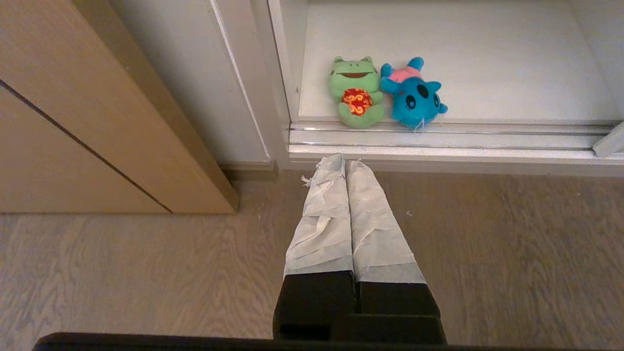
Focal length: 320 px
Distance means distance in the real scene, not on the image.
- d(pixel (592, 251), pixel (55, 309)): 1.14 meters.
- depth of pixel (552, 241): 0.69 meters.
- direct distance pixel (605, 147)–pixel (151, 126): 0.87 meters.
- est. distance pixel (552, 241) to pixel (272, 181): 0.64 meters.
